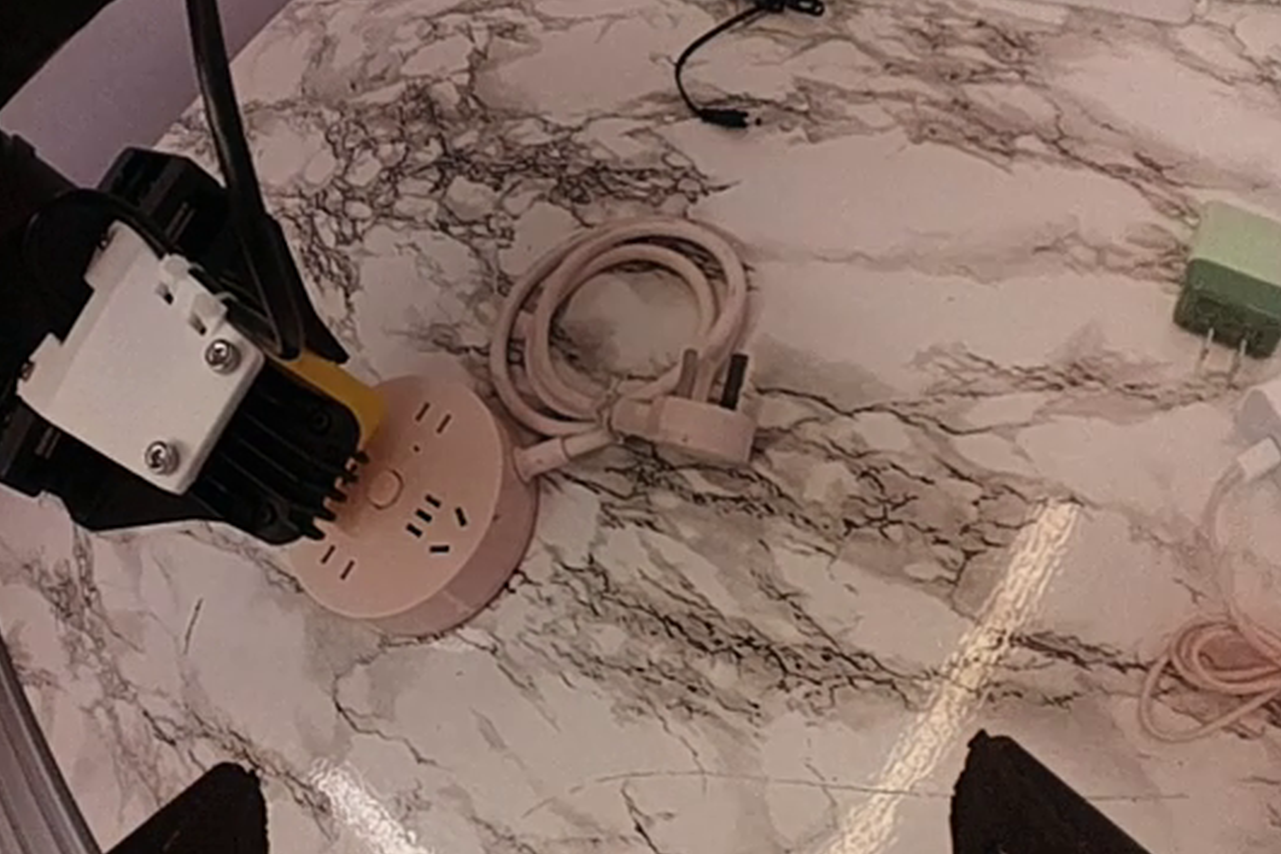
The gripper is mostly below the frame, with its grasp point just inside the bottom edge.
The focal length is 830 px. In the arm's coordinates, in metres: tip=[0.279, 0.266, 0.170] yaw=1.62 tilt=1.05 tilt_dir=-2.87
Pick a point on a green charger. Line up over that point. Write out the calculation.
Green charger: pixel (1241, 278)
Spot straight below the gripper: (789, 830)
Gap right in the image ≈ 0.184 m
Gap up in the image ≈ 0.140 m
Image right, in the arm's axes = (cos(yaw), sin(yaw)) = (cos(1.62), sin(1.62)) = (-0.049, 0.999)
Image up, in the arm's axes = (-sin(yaw), cos(yaw)) = (-0.999, -0.049)
Move = gap right × image right + gap up × image up = 0.184 × (-0.049, 0.999) + 0.140 × (-0.999, -0.049) = (-0.149, 0.177) m
New position = tip + move = (0.279, 0.266) + (-0.149, 0.177) = (0.130, 0.443) m
Distance to move = √((-0.149)² + 0.177²) = 0.231 m
Lined up already (within 0.02 m)? 0.231 ≥ 0.02, so no
